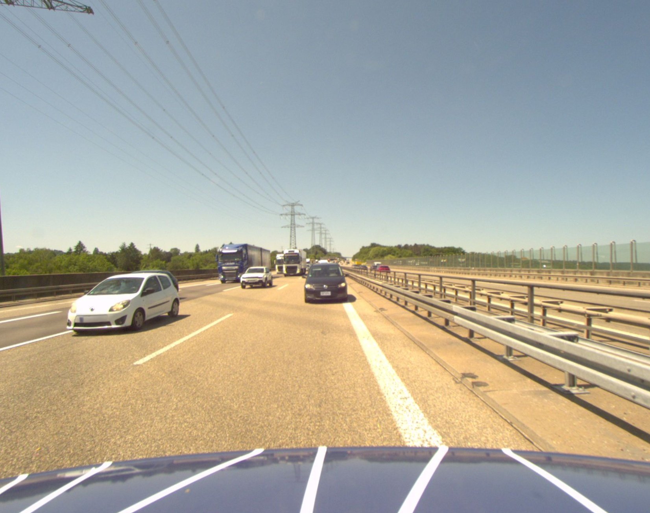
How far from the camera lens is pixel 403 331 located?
27.3 feet

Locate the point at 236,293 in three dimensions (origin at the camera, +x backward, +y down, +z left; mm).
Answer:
(-21928, 2311, 5492)

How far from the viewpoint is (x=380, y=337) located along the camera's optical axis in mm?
7971

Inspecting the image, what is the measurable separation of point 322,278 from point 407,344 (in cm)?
926

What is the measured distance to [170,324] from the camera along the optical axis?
10.9 m

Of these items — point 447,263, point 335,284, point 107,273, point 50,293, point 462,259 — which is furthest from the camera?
point 447,263

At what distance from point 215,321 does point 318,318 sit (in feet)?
10.5

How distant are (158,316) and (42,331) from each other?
3331 millimetres

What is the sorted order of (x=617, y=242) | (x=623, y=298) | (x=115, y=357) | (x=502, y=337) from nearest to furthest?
(x=502, y=337), (x=115, y=357), (x=623, y=298), (x=617, y=242)

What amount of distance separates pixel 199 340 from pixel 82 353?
7.46 feet

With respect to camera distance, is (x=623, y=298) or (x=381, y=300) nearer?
(x=381, y=300)

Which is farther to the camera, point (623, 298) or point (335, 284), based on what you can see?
point (623, 298)

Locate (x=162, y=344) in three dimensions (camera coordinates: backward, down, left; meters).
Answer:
(-8.02, 2.00, 3.68)

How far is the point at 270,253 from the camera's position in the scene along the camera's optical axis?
51.5 metres

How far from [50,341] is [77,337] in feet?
1.98

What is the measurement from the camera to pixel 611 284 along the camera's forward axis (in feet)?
98.2

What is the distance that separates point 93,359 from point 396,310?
27.4ft

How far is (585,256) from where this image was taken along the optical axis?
33921mm

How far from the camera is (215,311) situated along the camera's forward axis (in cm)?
1376

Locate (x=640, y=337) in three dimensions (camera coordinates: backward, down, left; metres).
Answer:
(-5.77, 1.31, -5.08)

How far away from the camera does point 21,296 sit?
58.6 ft

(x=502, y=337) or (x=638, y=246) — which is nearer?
(x=502, y=337)

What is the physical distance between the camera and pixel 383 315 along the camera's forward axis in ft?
34.9
